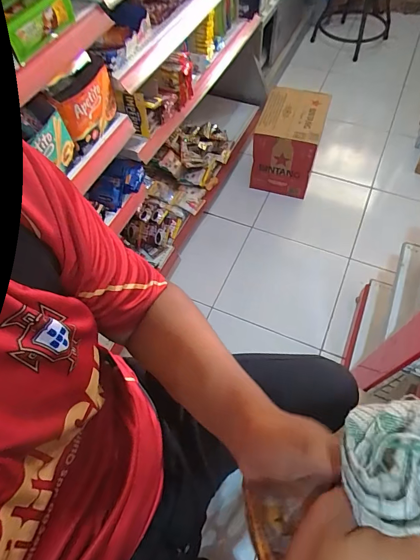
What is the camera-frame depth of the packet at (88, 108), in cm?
79.4
